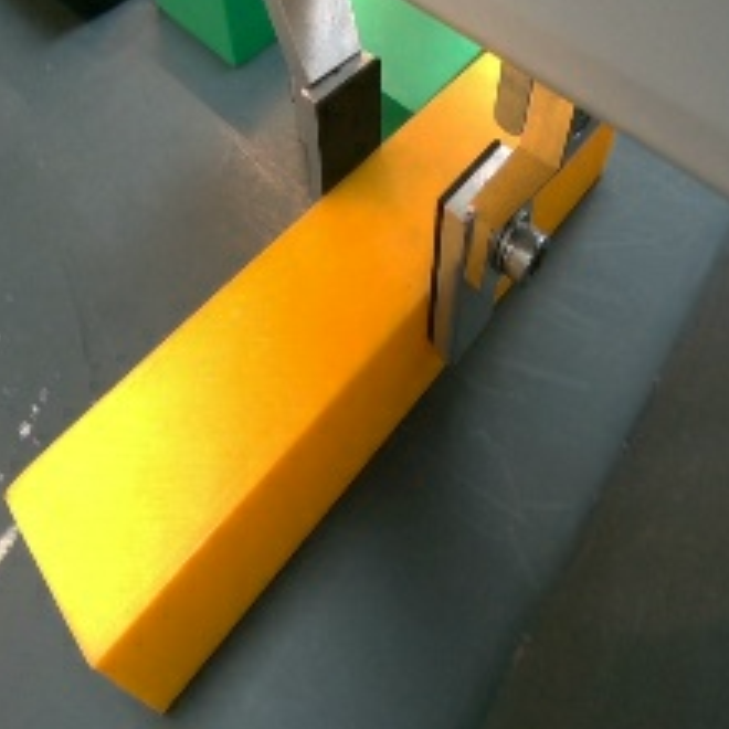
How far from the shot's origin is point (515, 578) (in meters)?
0.133

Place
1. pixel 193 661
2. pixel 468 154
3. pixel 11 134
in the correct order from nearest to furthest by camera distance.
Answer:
1. pixel 193 661
2. pixel 468 154
3. pixel 11 134

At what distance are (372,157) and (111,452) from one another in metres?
0.088

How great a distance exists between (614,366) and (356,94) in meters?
0.100

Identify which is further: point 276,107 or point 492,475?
point 276,107

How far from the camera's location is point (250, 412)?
111mm

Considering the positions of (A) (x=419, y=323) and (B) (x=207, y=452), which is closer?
(B) (x=207, y=452)

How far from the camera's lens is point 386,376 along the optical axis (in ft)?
0.413

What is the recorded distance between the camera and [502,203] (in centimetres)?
10.4

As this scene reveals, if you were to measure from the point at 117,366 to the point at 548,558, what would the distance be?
136 mm

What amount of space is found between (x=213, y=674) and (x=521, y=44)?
0.120 meters

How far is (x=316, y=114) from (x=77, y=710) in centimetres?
12.3

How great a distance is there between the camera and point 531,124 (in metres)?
0.105

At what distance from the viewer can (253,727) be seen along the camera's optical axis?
12.0 cm

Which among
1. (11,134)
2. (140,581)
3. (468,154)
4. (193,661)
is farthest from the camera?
(11,134)

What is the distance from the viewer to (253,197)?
0.647 feet

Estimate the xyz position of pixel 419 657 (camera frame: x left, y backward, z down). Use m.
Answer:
(-0.014, -0.126, 0.054)

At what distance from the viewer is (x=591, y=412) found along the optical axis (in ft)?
0.505

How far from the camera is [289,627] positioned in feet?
0.424

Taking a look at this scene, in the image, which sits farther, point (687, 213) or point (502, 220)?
point (687, 213)

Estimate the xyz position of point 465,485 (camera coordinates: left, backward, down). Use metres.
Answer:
(-0.029, -0.145, 0.026)

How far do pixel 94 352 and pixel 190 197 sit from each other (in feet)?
0.191

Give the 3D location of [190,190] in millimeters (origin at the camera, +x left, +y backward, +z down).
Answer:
(67, -200, -50)
